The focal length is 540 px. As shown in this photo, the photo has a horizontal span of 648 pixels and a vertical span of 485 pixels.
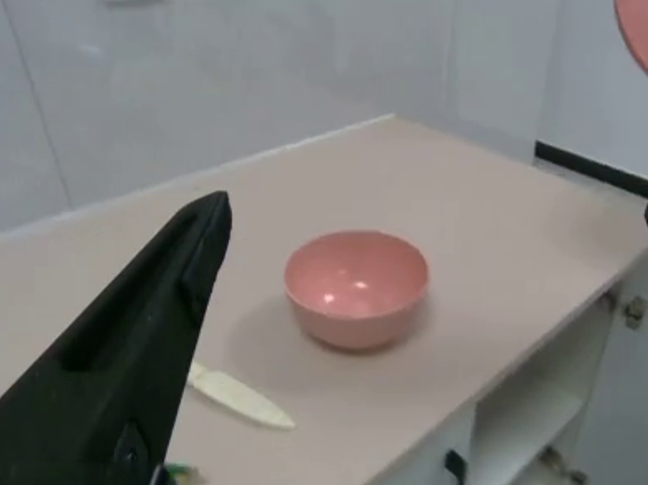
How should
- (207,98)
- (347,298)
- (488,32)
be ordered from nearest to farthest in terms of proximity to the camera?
(347,298) → (207,98) → (488,32)

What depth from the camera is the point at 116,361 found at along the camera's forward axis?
3.34 inches

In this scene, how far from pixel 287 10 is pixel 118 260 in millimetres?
464

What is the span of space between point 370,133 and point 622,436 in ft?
2.362

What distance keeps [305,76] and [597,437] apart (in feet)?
2.711

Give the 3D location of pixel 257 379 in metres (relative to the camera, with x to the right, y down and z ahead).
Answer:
(-0.059, 0.129, 0.523)

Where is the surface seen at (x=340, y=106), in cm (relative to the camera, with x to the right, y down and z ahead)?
(3.7, -26.0, 104.0)

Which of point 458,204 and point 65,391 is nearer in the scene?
point 65,391

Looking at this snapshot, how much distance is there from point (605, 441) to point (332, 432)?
0.686 meters

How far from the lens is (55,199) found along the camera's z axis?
0.803m

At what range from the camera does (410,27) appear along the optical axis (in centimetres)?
105.3

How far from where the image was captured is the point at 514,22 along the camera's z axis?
1.224 meters

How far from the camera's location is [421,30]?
42.35 inches

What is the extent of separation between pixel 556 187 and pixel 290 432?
589mm

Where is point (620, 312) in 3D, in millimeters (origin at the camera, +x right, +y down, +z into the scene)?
(460, 108, 779)

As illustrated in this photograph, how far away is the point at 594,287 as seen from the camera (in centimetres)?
60.1

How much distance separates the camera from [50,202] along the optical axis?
31.60 inches

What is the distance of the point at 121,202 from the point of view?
85.5 centimetres

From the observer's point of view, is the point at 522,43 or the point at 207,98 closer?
the point at 207,98

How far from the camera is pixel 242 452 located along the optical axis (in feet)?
1.498

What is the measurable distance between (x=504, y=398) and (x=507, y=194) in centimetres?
36.5

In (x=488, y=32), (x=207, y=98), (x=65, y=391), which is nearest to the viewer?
(x=65, y=391)
